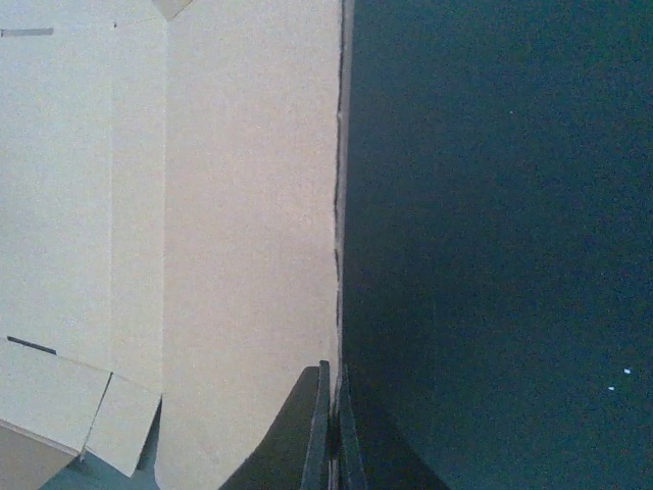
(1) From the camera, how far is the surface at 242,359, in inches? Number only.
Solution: 9.9
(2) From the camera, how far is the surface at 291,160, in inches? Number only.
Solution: 8.9
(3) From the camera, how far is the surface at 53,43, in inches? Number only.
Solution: 11.5
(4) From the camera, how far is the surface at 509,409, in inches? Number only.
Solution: 9.1
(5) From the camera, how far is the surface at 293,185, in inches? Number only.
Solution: 9.0
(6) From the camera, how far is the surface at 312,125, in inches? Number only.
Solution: 8.5
